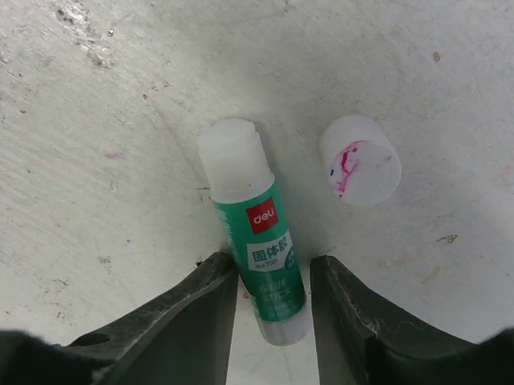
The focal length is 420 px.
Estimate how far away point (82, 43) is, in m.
0.112
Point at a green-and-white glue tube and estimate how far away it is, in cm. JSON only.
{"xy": [244, 194], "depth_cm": 12.2}
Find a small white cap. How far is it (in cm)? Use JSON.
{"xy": [359, 155], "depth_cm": 11.0}
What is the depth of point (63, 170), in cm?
13.1
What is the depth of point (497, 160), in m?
0.134
